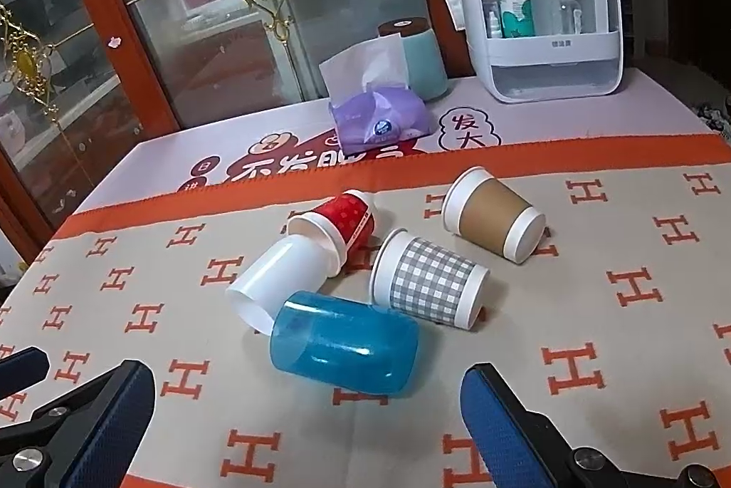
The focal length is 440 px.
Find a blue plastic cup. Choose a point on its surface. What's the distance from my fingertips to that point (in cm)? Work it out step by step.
Where the fingertips would meet: at (310, 376), depth: about 12.9 cm
Blue plastic cup: at (329, 340), depth: about 32.9 cm
Forward = object depth - fingertip depth = 32.9 - 12.9 = 20.0 cm
Right of the fingertips: about 1.7 cm
Down from the fingertips: about 2.8 cm
Distance = sqrt(forward^2 + right^2 + down^2) = sqrt(20.0^2 + 1.7^2 + 2.8^2) = 20.3 cm
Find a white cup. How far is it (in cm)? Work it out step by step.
Pixel: (294, 266)
Opposite edges: (240, 317), (319, 245)
Size in the image = sqrt((319 - 240)^2 + (317 - 245)^2) = 107 px
Actual size: about 10.7 cm
Depth = focal length * actual size / size in the image = 440 * 10.7 / 107 = 44.0 cm
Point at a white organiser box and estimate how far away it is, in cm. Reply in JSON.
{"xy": [543, 67], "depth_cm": 58.8}
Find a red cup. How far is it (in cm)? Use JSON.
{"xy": [342, 224], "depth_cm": 43.6}
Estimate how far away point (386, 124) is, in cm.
61.4
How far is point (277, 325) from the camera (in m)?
0.347
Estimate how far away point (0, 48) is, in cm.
105.5
